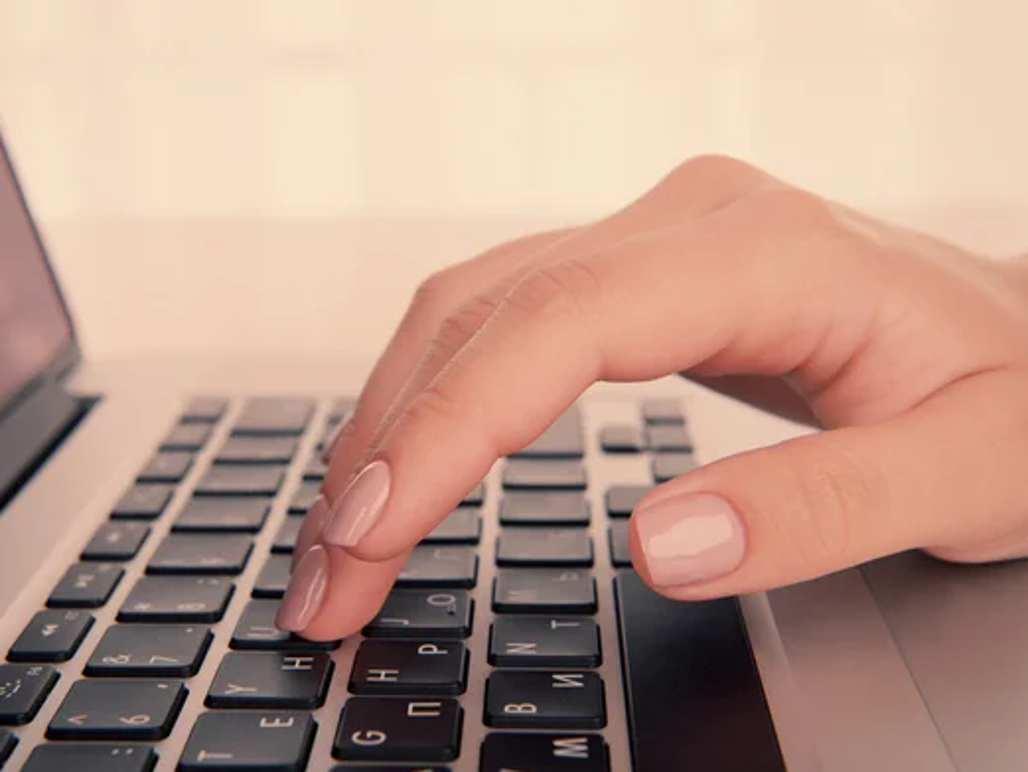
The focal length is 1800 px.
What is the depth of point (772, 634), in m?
0.244
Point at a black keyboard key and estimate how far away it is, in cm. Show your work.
Pixel: (249, 745)
Edges: (184, 751), (312, 737)
Apparent size = √((312 − 184)² + (751 − 737)²) = 129 px
Real size ≈ 1.6 cm
Depth = focal length × real size / apparent size = 1800 × 1.6 / 129 = 22.3 cm
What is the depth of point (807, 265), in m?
0.258
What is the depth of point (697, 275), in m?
0.252
